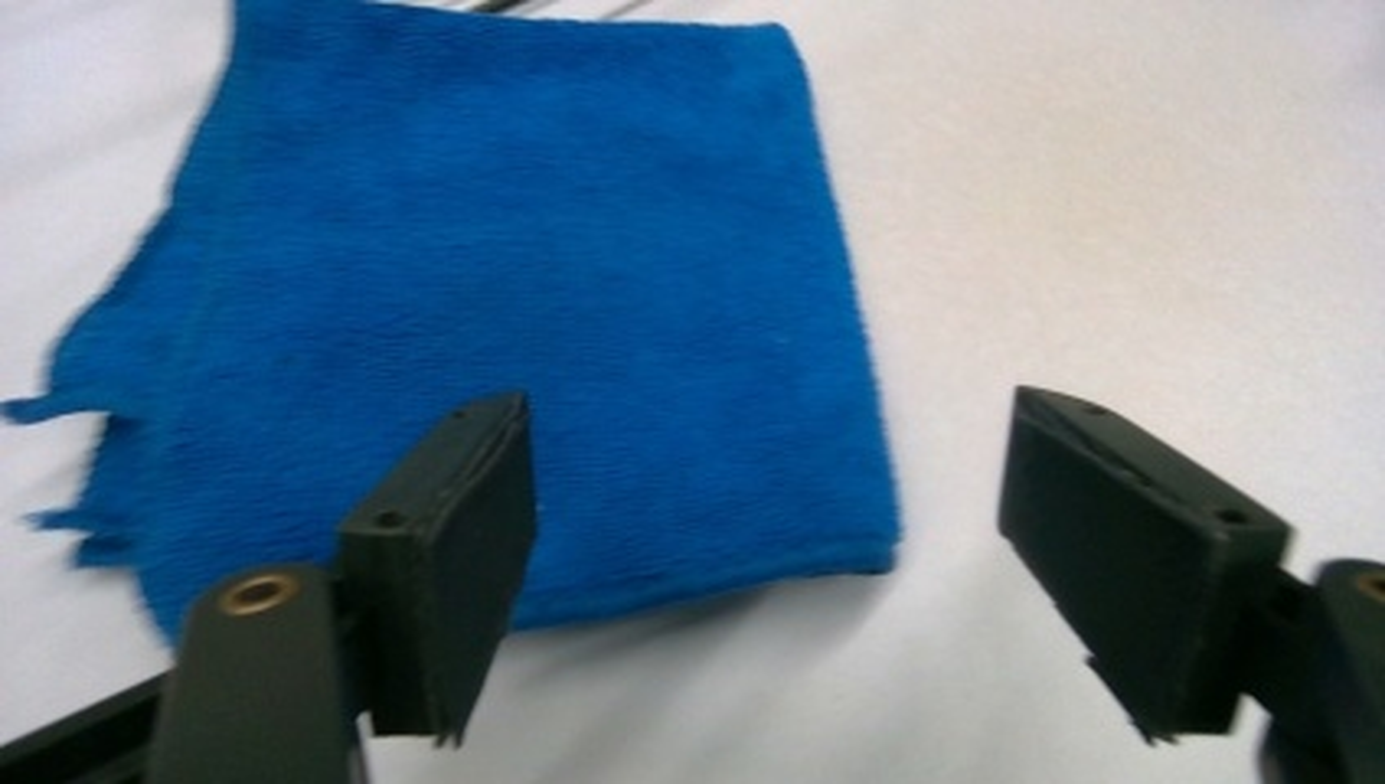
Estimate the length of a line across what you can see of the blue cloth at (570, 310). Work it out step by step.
Actual size ~ 16.5 cm
Edge pixels: (78, 319), (855, 306)
Size in pixels = sqrt((855 - 78)**2 + (319 - 306)**2) = 777 px
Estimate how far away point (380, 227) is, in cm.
16.5
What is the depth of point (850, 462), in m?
0.14
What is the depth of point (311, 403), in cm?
14.1
